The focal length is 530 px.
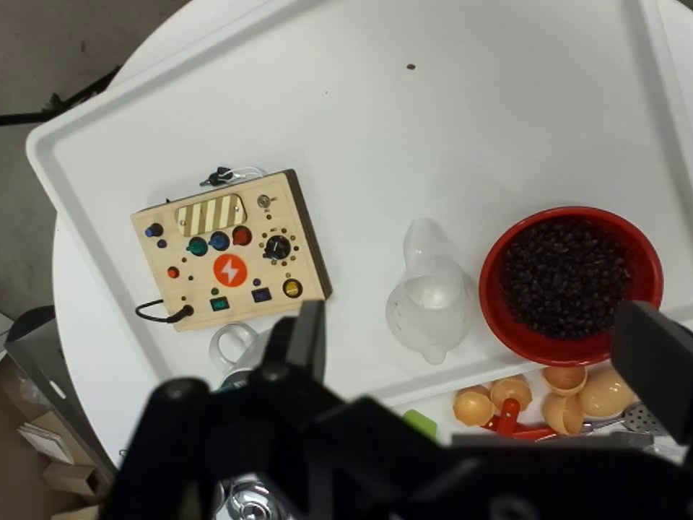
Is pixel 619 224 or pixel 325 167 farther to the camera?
pixel 325 167

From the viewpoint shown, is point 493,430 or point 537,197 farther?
point 493,430

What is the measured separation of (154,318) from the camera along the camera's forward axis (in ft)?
2.176

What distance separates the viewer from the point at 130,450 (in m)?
0.092

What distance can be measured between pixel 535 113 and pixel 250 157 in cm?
29.7

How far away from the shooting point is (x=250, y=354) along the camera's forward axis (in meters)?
0.588

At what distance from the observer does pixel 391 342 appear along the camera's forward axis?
60.8 cm

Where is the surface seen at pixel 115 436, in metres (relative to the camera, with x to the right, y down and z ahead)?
(-0.325, 0.249, 0.761)

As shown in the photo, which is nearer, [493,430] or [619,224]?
[619,224]

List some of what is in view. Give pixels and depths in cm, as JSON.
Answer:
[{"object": "wooden box", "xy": [258, 266], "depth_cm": 58.8}]

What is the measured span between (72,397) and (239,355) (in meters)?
0.489

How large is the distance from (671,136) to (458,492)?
49.9 cm

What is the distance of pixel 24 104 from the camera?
5.435 ft

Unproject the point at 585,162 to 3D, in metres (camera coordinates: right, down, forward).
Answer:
(0.229, -0.093, 0.500)

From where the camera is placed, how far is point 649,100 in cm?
46.5

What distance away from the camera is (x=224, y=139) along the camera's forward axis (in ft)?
1.905

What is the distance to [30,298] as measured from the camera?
1936 mm

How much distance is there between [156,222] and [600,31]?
48.9 centimetres
